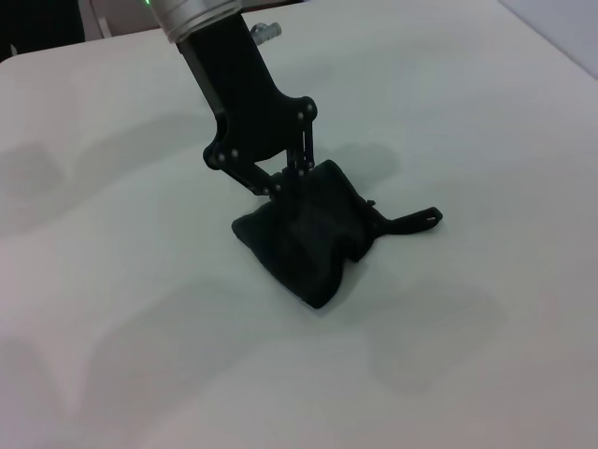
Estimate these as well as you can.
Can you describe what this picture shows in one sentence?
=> A black robot gripper reaches down to a crumpled dark cloth lying on a plain white surface.
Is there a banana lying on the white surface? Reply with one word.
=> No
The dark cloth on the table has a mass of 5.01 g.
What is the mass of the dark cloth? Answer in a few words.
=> 5.01 g
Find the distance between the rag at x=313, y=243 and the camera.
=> 40.1 cm
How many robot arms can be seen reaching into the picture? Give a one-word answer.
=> One
